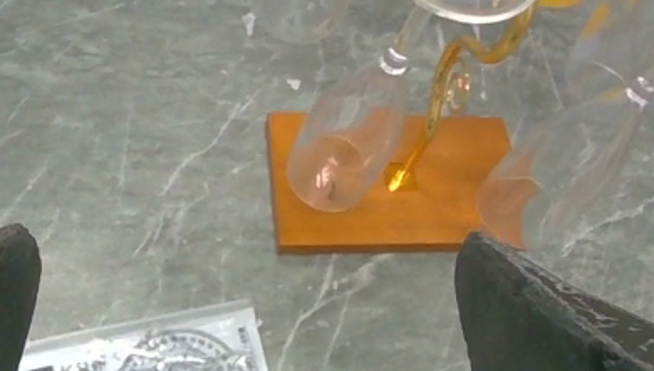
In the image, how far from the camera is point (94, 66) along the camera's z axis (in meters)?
0.606

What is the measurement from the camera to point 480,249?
135mm

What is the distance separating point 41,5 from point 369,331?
399mm

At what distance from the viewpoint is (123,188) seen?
55.8cm

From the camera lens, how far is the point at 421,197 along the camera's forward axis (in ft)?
1.947

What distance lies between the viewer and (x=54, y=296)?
1.666ft

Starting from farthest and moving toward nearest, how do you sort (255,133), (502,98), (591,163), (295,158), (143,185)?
(502,98) → (255,133) → (143,185) → (295,158) → (591,163)

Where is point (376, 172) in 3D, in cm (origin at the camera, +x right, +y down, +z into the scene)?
(3.2, -1.0, 49.0)

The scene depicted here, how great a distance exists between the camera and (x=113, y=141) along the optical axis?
1.887 feet

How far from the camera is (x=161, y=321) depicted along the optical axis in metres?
0.515

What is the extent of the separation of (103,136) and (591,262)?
41.7 centimetres

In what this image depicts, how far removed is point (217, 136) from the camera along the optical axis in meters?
0.600

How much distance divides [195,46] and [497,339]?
0.556 meters

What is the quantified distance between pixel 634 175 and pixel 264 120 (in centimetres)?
34.3

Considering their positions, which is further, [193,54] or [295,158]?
[193,54]

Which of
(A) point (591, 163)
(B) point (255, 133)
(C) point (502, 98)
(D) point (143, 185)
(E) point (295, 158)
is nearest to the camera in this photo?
(A) point (591, 163)

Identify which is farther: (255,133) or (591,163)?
(255,133)

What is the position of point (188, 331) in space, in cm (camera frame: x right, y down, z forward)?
(-9.9, 10.3, 51.6)

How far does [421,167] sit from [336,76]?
4.75 inches

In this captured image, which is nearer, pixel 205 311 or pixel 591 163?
pixel 591 163

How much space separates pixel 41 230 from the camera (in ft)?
1.732

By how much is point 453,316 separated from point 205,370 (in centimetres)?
19.5

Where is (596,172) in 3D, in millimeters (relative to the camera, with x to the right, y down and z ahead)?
(145, -8, 402)
